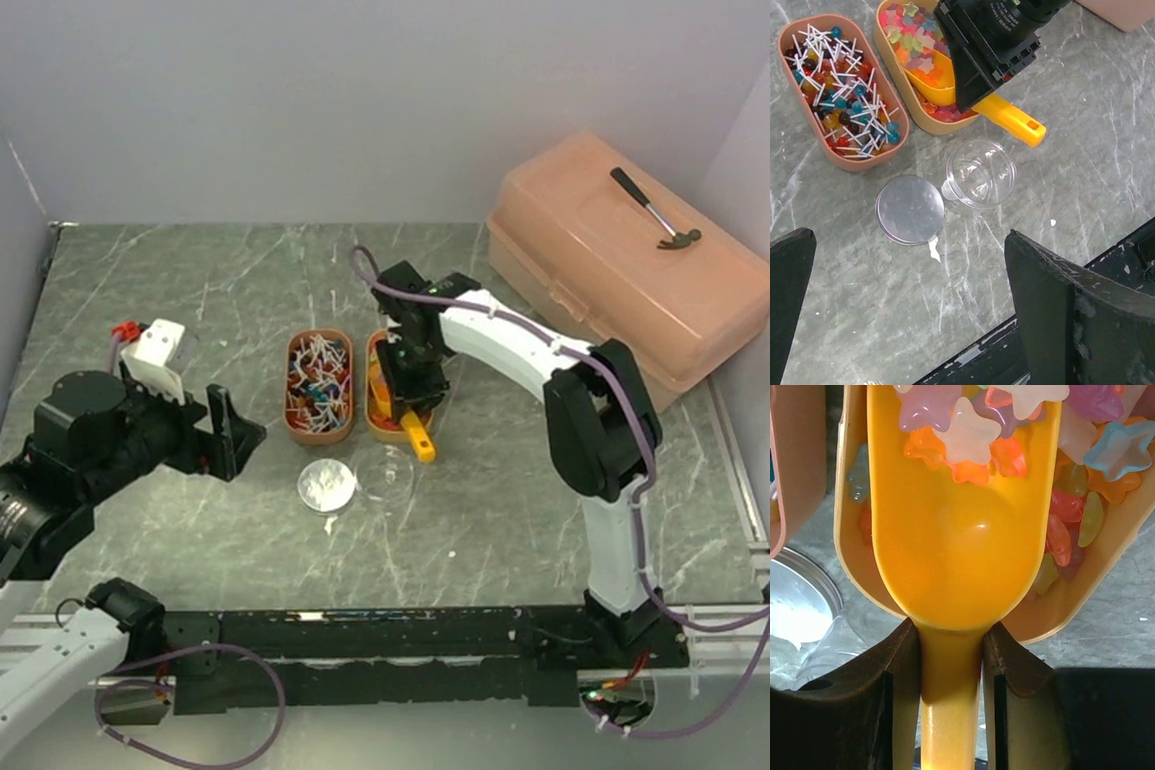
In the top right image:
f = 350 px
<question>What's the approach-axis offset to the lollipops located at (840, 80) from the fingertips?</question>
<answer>29.3cm</answer>
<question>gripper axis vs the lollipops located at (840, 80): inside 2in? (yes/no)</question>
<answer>no</answer>
